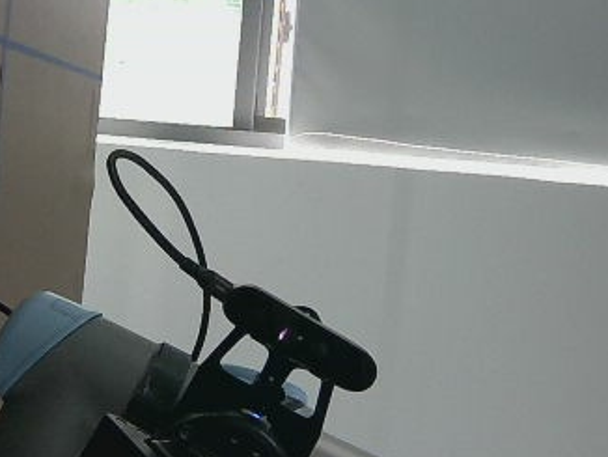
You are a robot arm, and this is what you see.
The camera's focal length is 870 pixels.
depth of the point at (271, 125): 9.2 feet
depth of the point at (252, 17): 9.1 feet
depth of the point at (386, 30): 8.5 feet
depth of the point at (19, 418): 1.8 feet
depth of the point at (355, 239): 8.5 feet
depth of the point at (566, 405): 8.5 feet
